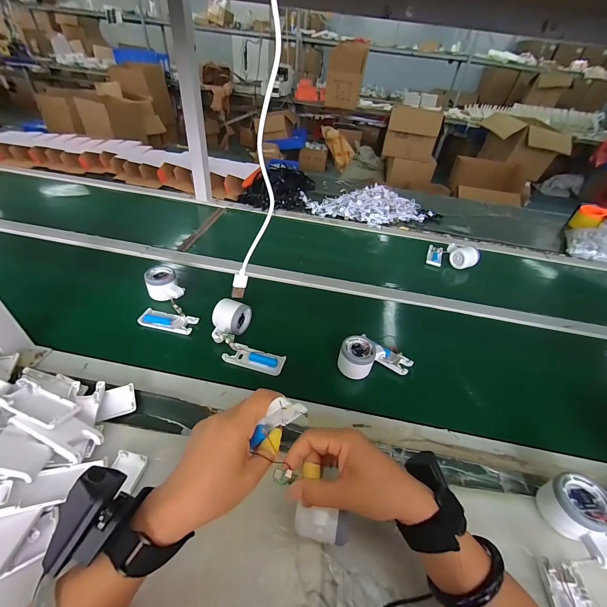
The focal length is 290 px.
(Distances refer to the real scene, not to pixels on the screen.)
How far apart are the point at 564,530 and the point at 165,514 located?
0.441 meters

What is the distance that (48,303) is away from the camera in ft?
1.864

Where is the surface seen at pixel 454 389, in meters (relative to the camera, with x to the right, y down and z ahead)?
(0.273, 0.156, 0.532)

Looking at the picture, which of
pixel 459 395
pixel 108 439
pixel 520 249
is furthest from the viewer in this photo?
pixel 520 249

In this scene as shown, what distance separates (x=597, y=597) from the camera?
33.0 centimetres

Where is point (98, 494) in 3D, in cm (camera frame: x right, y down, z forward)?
(-14.8, 13.8, 21.3)

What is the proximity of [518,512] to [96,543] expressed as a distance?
0.458 metres

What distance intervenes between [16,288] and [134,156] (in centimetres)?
87.0

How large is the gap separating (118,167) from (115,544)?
1.214m

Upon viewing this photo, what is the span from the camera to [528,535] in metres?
0.352

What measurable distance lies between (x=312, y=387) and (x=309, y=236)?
471 millimetres

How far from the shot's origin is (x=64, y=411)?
36.1 centimetres

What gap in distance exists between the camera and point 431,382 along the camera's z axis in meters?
0.573

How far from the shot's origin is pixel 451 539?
247mm

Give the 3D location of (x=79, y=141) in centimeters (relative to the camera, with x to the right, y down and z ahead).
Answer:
(-92.0, -66.5, 121.2)

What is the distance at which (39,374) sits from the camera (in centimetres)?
44.0

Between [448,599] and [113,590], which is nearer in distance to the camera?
[113,590]

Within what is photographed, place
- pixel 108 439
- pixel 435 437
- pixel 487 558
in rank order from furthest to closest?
pixel 435 437
pixel 108 439
pixel 487 558

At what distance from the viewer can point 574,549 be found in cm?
33.2

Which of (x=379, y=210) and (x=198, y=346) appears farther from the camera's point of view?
(x=379, y=210)

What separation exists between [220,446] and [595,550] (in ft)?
1.381

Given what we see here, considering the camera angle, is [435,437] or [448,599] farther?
[435,437]

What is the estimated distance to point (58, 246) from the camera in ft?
2.016
